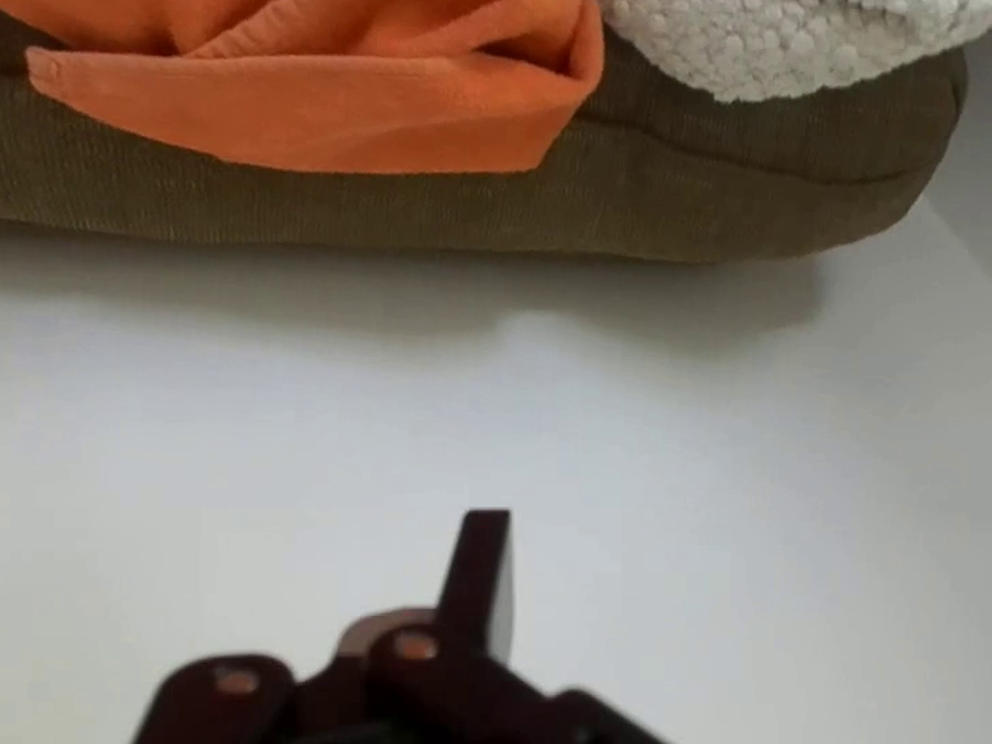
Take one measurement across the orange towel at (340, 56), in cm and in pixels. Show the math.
True span ≈ 26.0 cm
Endpoints: (27, 56), (601, 56)
Apparent span = 601 - 27 = 574 px
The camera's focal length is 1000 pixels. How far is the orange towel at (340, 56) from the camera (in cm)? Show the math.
Distance = focal length × true span / apparent span = 1000 × 26.0 / 574 = 45.3 cm
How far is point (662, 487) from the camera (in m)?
0.688
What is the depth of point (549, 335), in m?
0.722
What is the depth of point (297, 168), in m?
0.524
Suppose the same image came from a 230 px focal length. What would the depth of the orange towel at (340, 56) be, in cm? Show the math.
Distance = focal length × true span / apparent span = 230 × 26.0 / 574 = 10.4 cm
